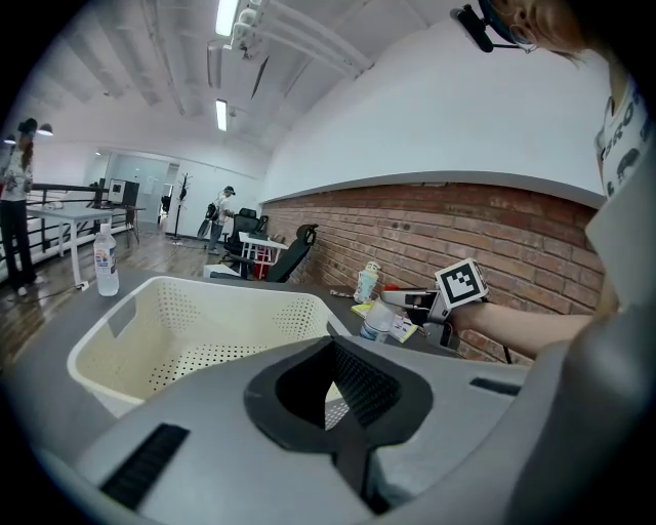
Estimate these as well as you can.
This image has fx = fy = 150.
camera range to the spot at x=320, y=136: 144 centimeters
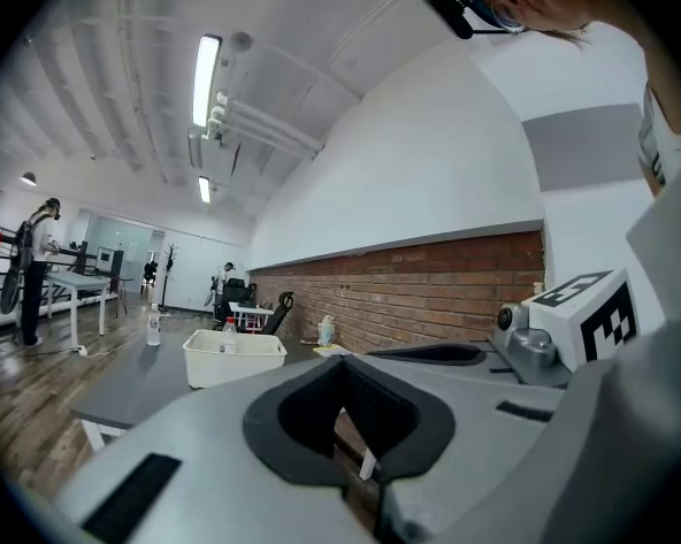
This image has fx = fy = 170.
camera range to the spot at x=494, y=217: 48 centimeters
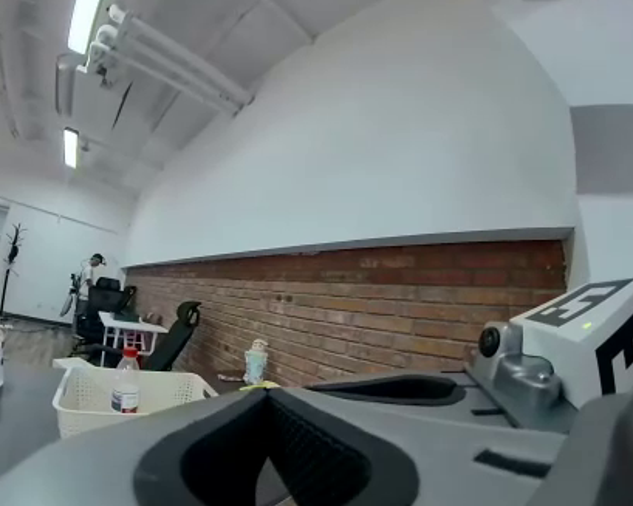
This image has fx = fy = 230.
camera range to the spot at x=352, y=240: 90 centimeters
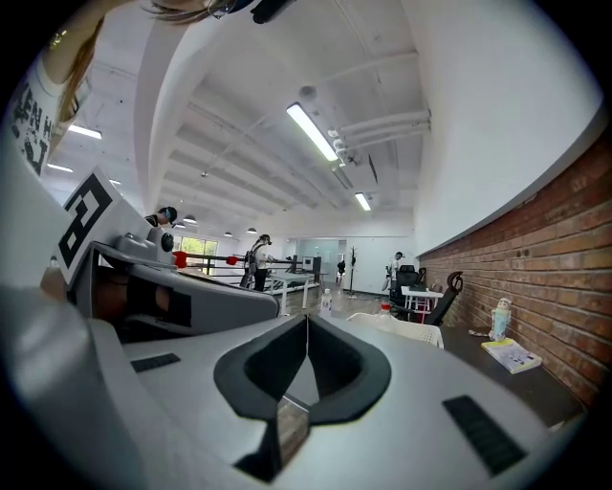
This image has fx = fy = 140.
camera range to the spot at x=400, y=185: 323 centimeters
